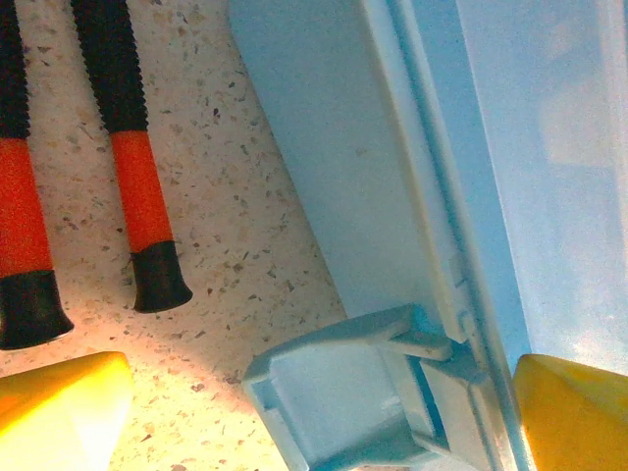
Report the point-to-point distance between the pliers near (137, 177) and the latch near (343, 392). In mm, please.
Answer:
85 millimeters.
Report the point-to-point distance between the spot at pixel (308, 367) and the spot at pixel (522, 27). In mm, please.
Answer:
198 millimeters.
Report the point-to-point distance between the spot at pixel (483, 421) and the spot at pixel (45, 290). In mm, please.
Answer:
106 millimeters.
Report the point-to-point distance between the spot at pixel (501, 362) and the spot at pixel (89, 23). In mm, please.
Answer:
127 millimeters.
What's the distance to the latch near (343, 392) from the camera position? In mm, please.
Answer:
114 millimeters.
Depth to the pliers near (137, 177), please. In mm, please.
Answer:
101 millimeters.
So how far away from us is the spot at pixel (522, 27) in this picture? In mm, please.
Answer:
193 millimeters.
Tell me the distance between the camera and the spot at pixel (308, 367). In mm, please.
Answer:
109 millimeters.
